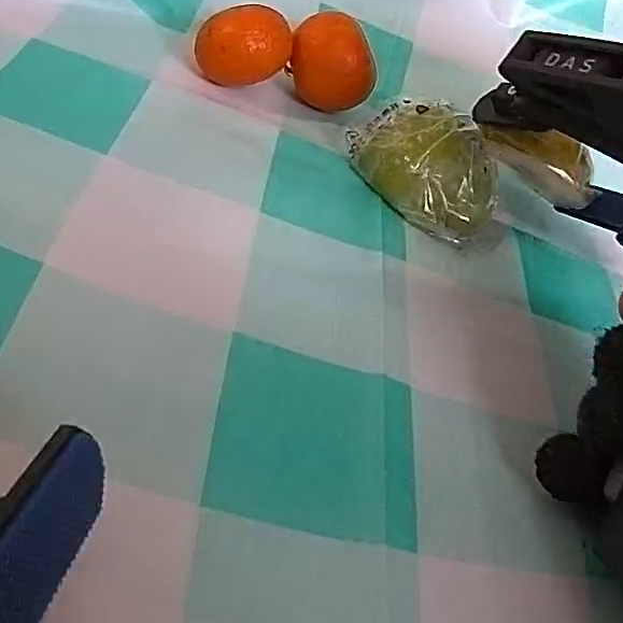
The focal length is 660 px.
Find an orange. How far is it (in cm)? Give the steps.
Location: (244, 41)
Edges: (194, 45), (291, 45)
Size in pixels = 291 − 194 = 97 px
Actual size ≈ 4.1 cm
Depth = focal length × actual size ÷ size in pixels = 660 × 4.1 ÷ 97 = 27.9 cm
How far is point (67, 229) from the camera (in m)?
0.181
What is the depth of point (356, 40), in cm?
28.5
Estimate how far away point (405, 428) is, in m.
0.186
